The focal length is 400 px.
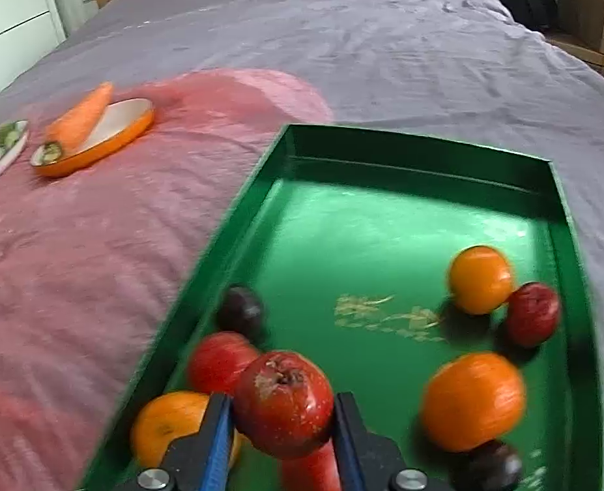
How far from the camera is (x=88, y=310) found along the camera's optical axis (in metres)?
0.23

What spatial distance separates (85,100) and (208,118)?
0.21 m

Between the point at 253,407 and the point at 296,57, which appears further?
the point at 296,57

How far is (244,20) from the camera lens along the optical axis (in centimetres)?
80.2

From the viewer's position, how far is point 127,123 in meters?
0.45

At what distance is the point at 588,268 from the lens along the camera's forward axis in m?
0.22

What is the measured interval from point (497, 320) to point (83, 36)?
146.1 cm

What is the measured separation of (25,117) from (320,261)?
0.64 meters

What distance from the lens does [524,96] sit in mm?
419

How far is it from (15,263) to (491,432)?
351mm

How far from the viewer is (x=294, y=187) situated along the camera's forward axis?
0.31 meters

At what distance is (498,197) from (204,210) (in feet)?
0.73

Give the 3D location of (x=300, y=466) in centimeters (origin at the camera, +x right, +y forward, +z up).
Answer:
(0.0, 13.8, -8.5)

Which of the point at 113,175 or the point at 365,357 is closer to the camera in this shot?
the point at 365,357

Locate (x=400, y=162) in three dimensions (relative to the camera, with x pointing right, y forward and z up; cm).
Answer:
(7.9, 31.2, 6.8)

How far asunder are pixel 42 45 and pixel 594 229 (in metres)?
2.04

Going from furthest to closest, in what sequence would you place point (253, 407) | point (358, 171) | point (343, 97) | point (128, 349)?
point (343, 97)
point (358, 171)
point (128, 349)
point (253, 407)

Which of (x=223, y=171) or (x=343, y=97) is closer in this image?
(x=223, y=171)

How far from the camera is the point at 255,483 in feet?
0.50

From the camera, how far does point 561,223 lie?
23.1 cm

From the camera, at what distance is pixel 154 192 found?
307 millimetres

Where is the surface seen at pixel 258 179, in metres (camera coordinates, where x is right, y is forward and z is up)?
(-0.030, 0.277, 0.046)

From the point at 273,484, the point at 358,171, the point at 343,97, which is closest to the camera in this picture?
the point at 273,484
